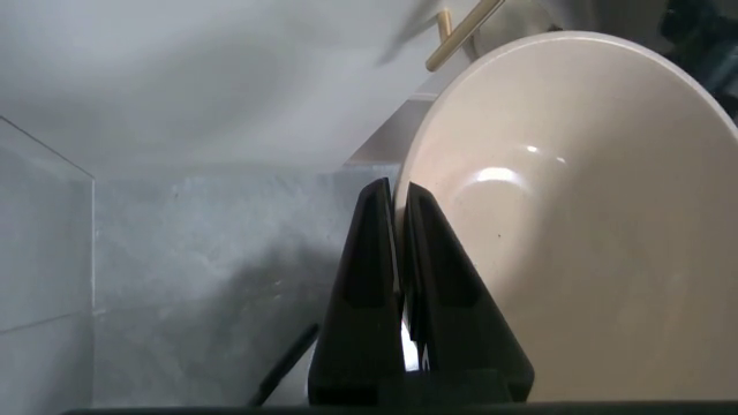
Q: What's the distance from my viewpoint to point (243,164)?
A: About 61.2 cm
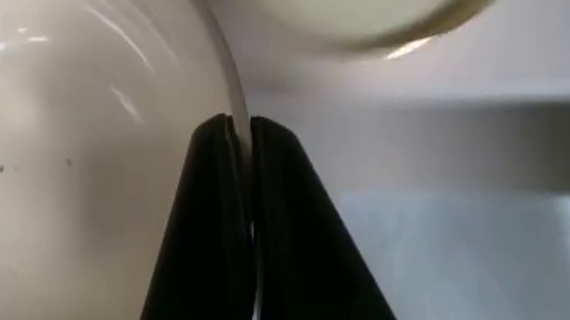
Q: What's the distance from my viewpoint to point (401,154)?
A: About 58.6 cm
